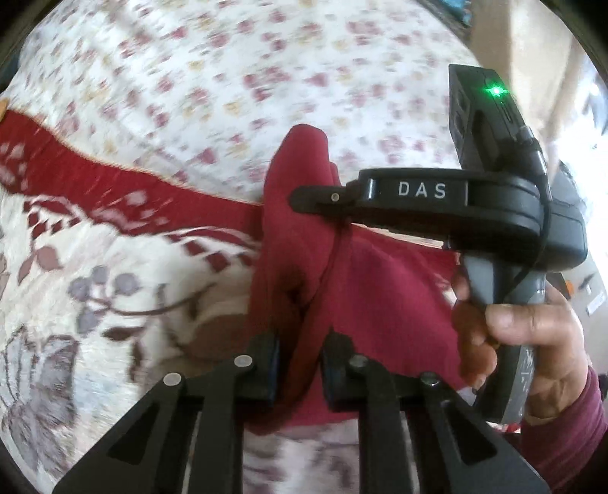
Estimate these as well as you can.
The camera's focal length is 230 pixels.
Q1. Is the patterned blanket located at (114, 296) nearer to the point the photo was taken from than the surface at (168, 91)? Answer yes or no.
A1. yes

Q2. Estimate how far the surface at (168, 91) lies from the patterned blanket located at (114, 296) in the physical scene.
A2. 11.4 inches

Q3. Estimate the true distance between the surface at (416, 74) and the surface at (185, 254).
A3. 19.9 inches

